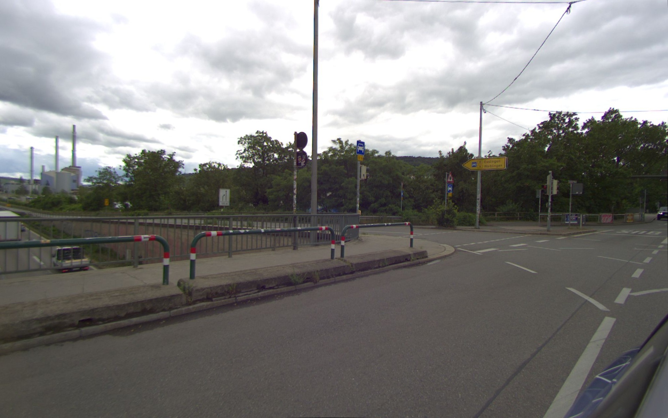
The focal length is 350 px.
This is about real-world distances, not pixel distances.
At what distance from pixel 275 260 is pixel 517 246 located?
9534 millimetres

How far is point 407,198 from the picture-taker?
112ft

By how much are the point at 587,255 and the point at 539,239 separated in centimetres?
535

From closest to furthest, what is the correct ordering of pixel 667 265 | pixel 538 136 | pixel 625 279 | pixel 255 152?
pixel 625 279, pixel 667 265, pixel 538 136, pixel 255 152

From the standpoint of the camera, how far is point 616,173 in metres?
41.5

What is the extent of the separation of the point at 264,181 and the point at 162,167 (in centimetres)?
3006

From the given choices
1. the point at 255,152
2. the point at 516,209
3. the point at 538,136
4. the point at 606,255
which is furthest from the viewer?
the point at 255,152

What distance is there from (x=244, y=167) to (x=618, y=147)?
48689 millimetres

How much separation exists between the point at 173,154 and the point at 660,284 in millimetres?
67988

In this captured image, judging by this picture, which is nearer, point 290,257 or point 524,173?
point 290,257

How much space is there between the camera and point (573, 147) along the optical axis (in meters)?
38.4

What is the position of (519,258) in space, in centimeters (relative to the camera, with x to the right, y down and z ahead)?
(539, 145, 979)

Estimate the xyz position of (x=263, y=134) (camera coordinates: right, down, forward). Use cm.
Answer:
(-945, -978, 4974)

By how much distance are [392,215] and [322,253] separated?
23528 millimetres

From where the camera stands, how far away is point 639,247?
12760 mm

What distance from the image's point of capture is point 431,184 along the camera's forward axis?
35304mm

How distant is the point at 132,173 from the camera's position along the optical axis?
237 ft

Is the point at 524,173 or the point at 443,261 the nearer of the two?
the point at 443,261

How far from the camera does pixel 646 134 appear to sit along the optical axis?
1832 inches

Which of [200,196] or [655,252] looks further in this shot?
[200,196]

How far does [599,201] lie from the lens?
136 feet

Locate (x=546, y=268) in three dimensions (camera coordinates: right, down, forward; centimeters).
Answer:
(514, 144, 817)

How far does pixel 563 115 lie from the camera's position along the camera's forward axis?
41.9 meters
